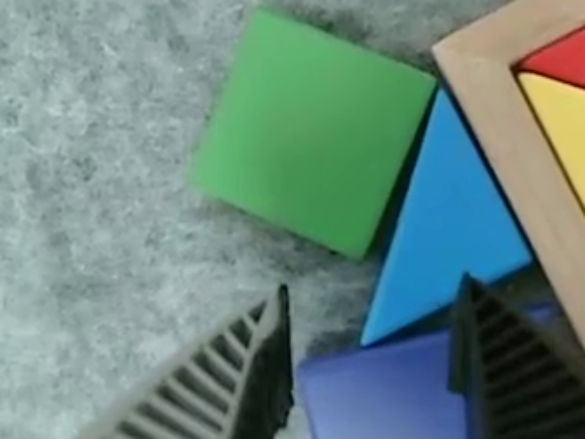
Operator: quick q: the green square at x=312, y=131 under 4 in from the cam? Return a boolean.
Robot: false
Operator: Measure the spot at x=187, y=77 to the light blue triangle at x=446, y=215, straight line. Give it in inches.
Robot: 2.3
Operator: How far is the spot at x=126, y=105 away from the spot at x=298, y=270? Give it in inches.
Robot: 1.9
